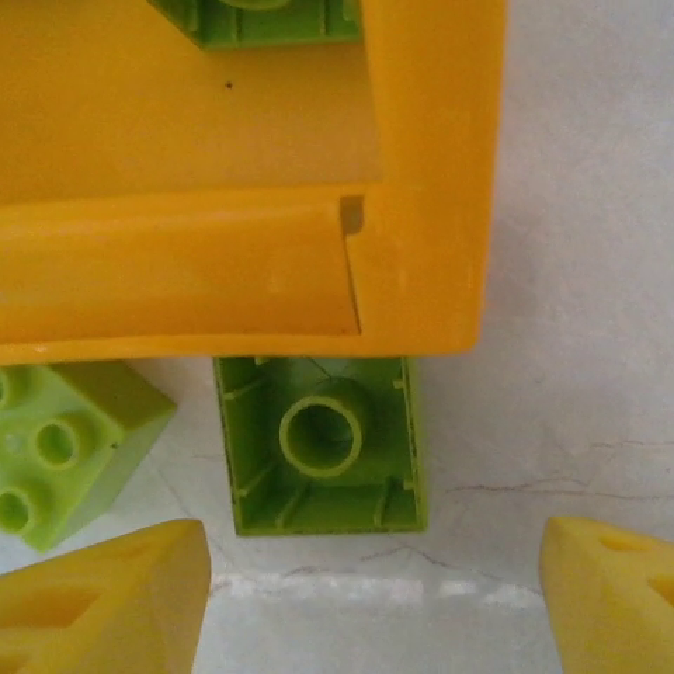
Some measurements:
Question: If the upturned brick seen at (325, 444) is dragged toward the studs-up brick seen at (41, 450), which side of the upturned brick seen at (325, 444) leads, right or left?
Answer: Left.

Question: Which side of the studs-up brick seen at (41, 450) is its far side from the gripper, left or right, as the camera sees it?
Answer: Left.

